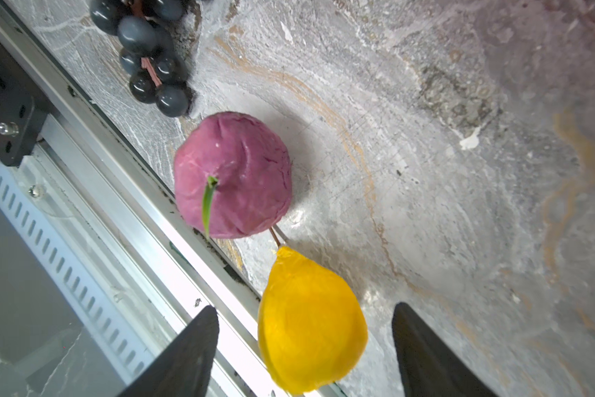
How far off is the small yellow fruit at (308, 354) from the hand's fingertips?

1.4 centimeters

